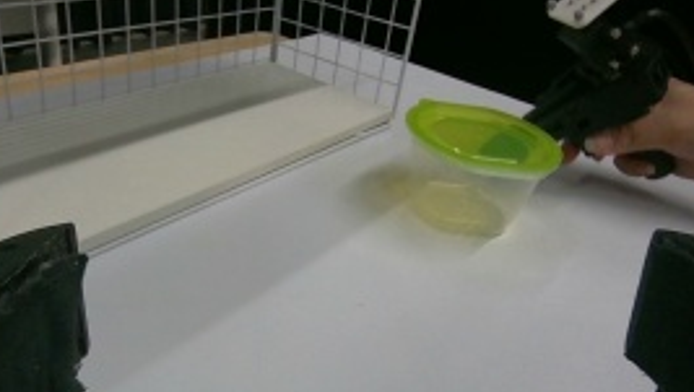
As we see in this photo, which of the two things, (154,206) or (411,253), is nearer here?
(154,206)

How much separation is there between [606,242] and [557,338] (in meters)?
0.135

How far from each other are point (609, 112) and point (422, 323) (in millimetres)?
227

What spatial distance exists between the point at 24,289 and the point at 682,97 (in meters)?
0.460

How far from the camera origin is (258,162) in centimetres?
40.3

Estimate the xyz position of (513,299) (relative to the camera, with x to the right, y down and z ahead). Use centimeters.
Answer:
(9.8, 6.2, 34.0)

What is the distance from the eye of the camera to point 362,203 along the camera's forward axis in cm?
40.6

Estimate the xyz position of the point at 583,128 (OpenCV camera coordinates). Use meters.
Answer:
(0.175, -0.049, 0.436)

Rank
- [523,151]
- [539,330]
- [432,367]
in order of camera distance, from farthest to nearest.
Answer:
[523,151] → [539,330] → [432,367]

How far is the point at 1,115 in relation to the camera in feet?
1.295

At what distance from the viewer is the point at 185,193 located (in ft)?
1.155

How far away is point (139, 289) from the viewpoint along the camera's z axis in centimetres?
28.7

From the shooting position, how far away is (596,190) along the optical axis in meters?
0.495

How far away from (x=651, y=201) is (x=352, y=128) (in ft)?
0.853

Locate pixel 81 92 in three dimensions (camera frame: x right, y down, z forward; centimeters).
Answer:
(-21.9, -8.6, 45.6)

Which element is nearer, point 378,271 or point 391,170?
point 378,271

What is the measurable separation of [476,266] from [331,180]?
5.03 inches

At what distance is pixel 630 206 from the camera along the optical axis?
0.479m

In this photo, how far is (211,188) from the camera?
0.366 metres

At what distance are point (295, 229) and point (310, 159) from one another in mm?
100

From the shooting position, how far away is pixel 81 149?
1.226 ft

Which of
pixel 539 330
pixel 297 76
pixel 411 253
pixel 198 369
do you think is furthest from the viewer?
pixel 297 76

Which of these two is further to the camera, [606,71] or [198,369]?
[606,71]
